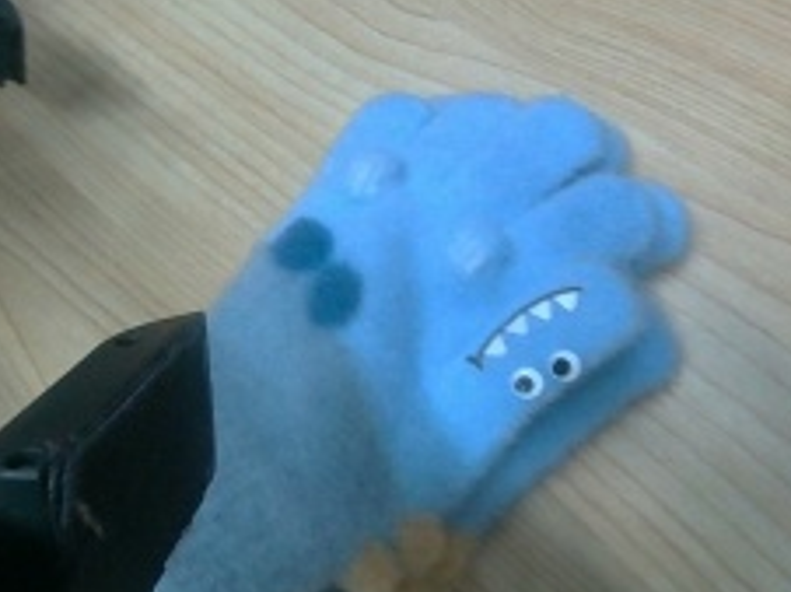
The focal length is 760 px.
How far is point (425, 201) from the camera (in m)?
0.17
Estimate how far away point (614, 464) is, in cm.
15.0
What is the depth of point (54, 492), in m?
0.06
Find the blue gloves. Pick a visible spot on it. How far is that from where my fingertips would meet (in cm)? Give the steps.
Where the fingertips would meet: pixel (492, 369), depth ≈ 11.2 cm
Blue gloves: pixel (428, 362), depth ≈ 15.3 cm
Ahead = object depth − fingertip depth = 15.3 − 11.2 = 4.1 cm
Right of the fingertips ≈ -1.0 cm
Down from the fingertips ≈ 0.1 cm
Distance = √(ahead² + right² + down²) = √(4.1² + (-1.0)² + 0.1²) = 4.2 cm
